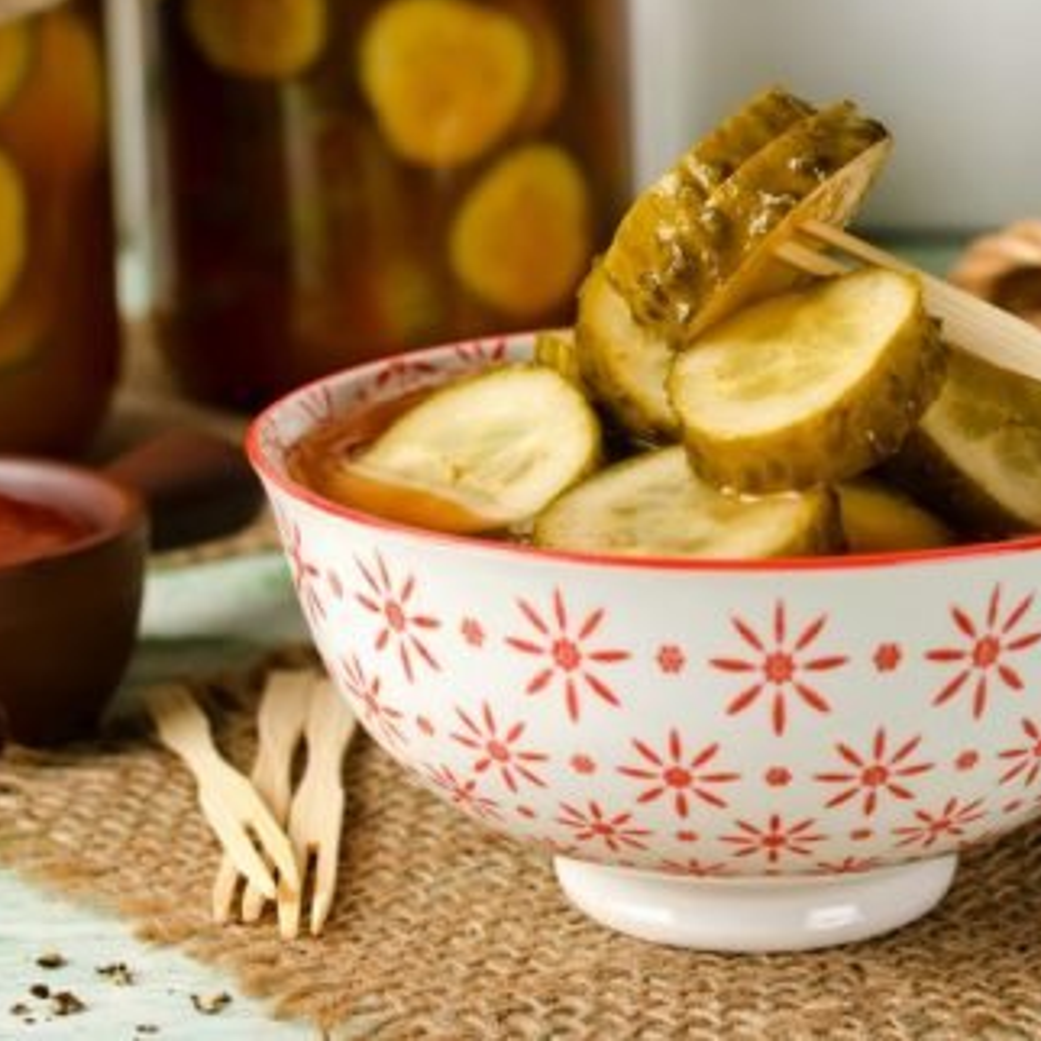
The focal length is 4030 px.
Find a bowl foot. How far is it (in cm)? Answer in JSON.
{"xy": [754, 906], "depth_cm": 52.7}
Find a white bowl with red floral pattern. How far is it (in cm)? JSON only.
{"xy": [745, 686], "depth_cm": 49.0}
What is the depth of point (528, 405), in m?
0.530
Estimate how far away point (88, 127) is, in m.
0.774
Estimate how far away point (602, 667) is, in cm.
49.3
